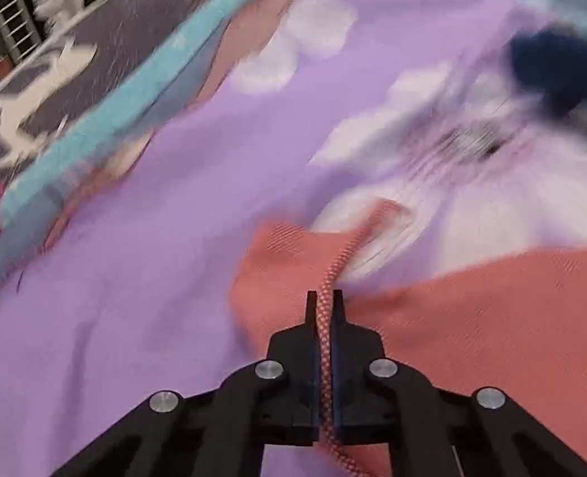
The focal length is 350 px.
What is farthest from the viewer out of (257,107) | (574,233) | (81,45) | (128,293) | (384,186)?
(81,45)

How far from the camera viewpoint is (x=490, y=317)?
0.434 feet

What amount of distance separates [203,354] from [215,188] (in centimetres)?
10.8

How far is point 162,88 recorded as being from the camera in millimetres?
297

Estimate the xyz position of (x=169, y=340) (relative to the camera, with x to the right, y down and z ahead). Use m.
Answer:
(-0.064, 0.052, 0.163)

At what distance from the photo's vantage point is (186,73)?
11.84 inches

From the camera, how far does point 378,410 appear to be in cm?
7.1

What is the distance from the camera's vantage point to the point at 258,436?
0.224ft

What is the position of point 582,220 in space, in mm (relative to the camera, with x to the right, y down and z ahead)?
(161, -7, 143)

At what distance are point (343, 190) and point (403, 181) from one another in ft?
0.13

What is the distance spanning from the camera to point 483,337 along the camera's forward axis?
129 millimetres

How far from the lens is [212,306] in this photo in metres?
0.17

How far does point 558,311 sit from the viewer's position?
4.79 inches

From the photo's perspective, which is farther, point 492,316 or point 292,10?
point 292,10

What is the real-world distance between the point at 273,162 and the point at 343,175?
48 millimetres

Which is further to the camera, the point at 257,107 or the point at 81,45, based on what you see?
the point at 81,45

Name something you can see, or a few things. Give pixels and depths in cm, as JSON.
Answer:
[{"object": "sweater", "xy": [555, 344], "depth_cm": 11.5}, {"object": "dark patterned blanket", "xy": [51, 86], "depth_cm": 33.7}]

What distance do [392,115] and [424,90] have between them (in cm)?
4.5
